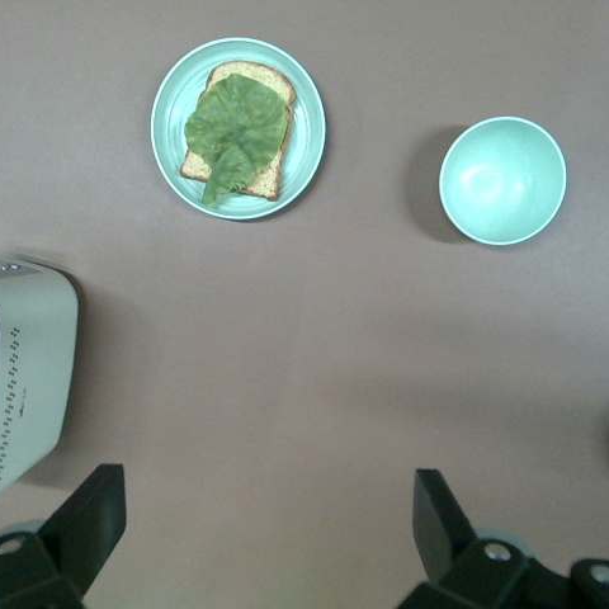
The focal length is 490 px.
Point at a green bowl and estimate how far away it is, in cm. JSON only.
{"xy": [504, 174], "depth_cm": 56.5}
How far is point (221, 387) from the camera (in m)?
0.625
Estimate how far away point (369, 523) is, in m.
0.642
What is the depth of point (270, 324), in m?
0.611
